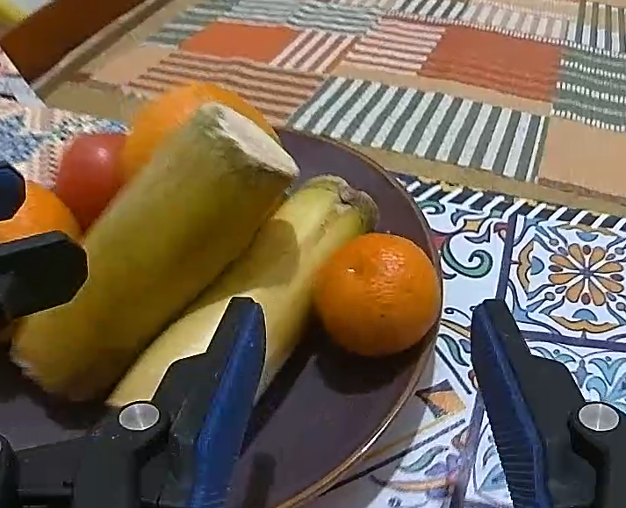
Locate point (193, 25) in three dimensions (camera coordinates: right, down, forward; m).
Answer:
(-0.213, -0.388, 0.864)

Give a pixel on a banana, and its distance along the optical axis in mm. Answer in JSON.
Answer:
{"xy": [281, 266], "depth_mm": 167}

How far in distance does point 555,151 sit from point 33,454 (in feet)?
1.892

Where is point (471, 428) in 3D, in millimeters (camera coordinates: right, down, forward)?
(51, 59, 169)

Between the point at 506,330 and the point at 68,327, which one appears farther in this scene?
the point at 68,327

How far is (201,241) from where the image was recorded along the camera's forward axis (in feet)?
0.485

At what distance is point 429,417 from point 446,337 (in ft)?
0.109

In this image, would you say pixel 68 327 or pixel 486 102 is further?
pixel 486 102

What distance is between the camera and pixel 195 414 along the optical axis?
0.272 ft

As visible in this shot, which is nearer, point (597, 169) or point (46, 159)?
point (46, 159)

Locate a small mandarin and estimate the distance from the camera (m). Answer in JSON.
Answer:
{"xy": [377, 295], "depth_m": 0.152}

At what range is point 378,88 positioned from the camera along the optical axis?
662 mm

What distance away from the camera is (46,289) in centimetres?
11.9

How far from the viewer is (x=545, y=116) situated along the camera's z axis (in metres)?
0.586

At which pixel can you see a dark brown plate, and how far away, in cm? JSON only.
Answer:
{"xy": [345, 416], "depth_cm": 15.6}

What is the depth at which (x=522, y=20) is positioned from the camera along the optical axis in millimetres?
767

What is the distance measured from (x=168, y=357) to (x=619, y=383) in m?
0.150

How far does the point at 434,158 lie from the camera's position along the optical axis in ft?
1.824

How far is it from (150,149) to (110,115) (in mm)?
572

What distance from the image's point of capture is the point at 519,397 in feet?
0.286
